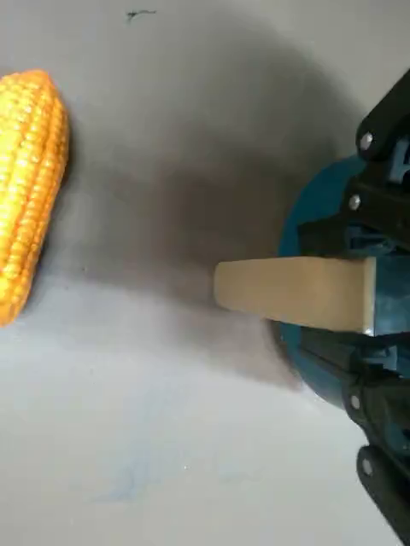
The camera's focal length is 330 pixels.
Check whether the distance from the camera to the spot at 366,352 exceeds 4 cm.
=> Yep
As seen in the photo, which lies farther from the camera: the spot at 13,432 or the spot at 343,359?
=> spot at 13,432
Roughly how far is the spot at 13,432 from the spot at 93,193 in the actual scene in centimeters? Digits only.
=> 15
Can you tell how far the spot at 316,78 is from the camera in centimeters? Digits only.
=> 28
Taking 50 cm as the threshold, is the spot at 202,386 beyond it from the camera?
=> Nope
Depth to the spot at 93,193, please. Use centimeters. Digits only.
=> 20
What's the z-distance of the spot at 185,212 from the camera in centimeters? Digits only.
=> 23
